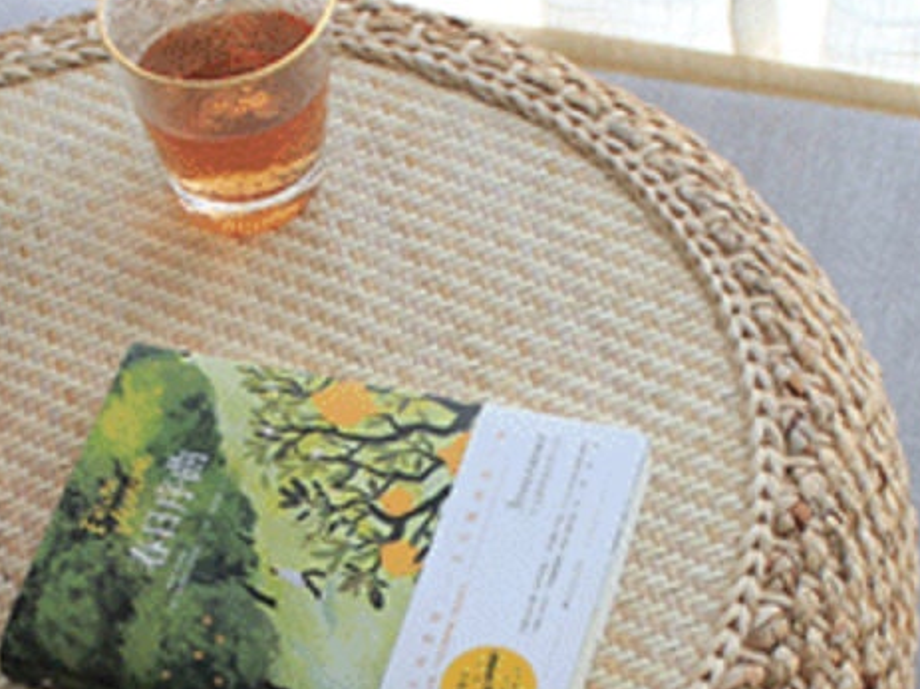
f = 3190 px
The camera sees the drinking glass located at x=227, y=64 at a depth of 1152 mm.
A string stretched from the book located at x=332, y=564 to the drinking glass located at x=227, y=64 would measure 205 mm.
From the viewpoint of this photo, the book located at x=332, y=564 is 1060 mm away.
